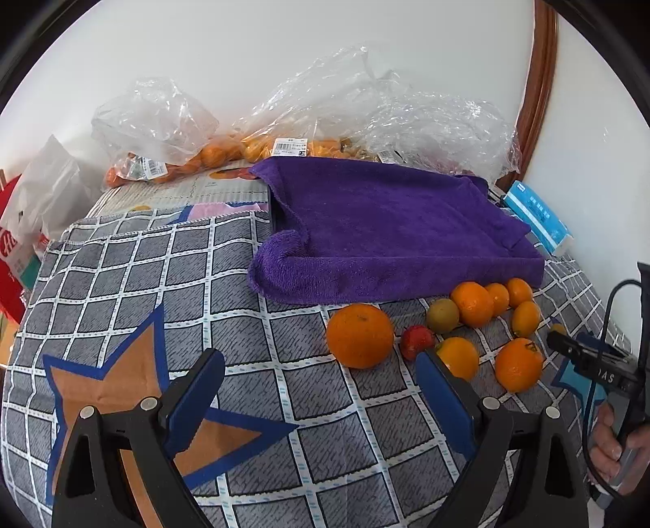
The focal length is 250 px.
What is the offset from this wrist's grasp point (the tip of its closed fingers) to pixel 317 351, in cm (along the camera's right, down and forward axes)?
(-0.1, 0.9, 2.3)

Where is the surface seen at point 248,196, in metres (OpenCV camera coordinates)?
(-0.086, -0.103, 0.279)

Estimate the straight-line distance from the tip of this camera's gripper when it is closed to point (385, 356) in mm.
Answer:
42

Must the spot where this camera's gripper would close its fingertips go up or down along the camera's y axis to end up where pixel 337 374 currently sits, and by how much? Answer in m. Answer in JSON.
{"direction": "down", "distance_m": 0.021}

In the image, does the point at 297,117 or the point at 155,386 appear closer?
the point at 155,386

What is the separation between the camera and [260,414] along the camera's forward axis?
120 millimetres

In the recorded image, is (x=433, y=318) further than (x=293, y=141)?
No

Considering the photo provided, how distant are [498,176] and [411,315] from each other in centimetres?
55.8

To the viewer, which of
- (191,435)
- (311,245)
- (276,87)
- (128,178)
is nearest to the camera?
(191,435)

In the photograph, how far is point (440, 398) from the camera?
79 millimetres

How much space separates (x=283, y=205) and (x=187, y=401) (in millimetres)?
189

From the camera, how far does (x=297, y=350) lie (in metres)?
0.153

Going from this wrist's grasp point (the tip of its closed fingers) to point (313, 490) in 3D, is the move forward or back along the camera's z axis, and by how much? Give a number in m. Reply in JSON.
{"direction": "back", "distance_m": 0.039}

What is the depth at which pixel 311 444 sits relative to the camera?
4.38 inches

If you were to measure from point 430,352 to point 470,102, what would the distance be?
0.357 m

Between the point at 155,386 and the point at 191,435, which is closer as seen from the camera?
the point at 191,435

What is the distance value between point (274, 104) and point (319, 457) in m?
0.428

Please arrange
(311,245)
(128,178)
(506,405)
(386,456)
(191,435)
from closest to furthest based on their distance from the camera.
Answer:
(191,435) → (386,456) → (506,405) → (311,245) → (128,178)

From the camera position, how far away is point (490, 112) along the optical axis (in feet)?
0.817

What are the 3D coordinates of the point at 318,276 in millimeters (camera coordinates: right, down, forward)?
(-1, -4, 162)

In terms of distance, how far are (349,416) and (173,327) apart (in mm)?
126

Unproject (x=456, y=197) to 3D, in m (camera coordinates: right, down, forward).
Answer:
(0.219, -0.136, 0.342)

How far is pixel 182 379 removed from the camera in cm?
7.6

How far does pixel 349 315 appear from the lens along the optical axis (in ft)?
0.473

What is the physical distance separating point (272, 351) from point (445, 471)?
0.430 ft

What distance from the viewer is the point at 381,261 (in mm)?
169

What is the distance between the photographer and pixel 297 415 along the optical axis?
0.123 m
